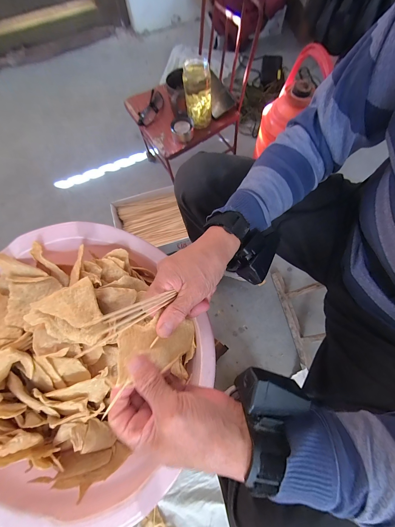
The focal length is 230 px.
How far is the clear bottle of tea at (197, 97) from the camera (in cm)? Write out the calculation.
Endpoints: (196, 58), (197, 129)
Real size ~ 19.8 cm
Size in pixels = sqrt((197 - 196)**2 + (129 - 58)**2) = 71 px
Depth = focal length * real size / size in pixels = 230 * 19.8 / 71 = 64.1 cm
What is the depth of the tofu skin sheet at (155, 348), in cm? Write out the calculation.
Endpoints: (117, 358), (194, 333)
Real size ~ 8.7 cm
Size in pixels = sqrt((194 - 117)**2 + (358 - 333)**2) = 81 px
Depth = focal length * real size / size in pixels = 230 * 8.7 / 81 = 24.7 cm
